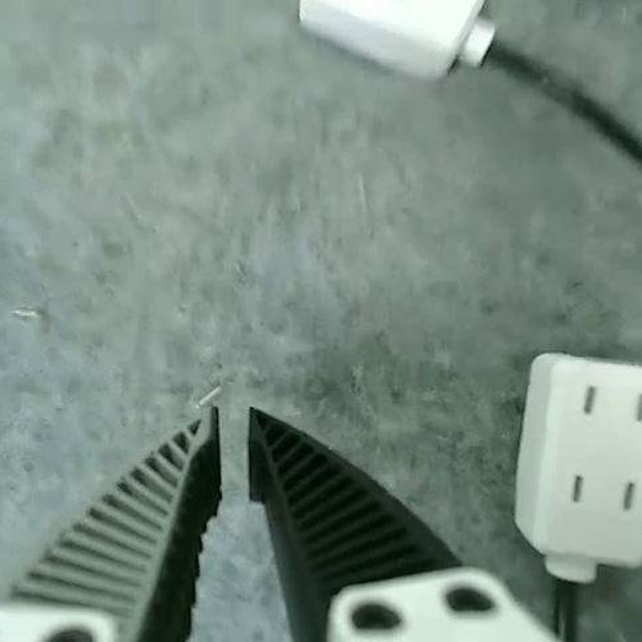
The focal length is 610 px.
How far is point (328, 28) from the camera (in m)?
0.165
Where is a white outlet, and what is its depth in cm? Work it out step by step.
Location: (602, 462)
Opposite edges: (577, 581), (608, 361)
Span in the image = sqrt((608 - 577)^2 + (581 - 361)^2) = 222 px
Real span ≈ 5.1 cm
Distance from the camera = focal length * real span / span in the image = 610 * 5.1 / 222 = 14.0 cm
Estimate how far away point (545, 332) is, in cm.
15.4
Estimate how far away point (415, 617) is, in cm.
7.0
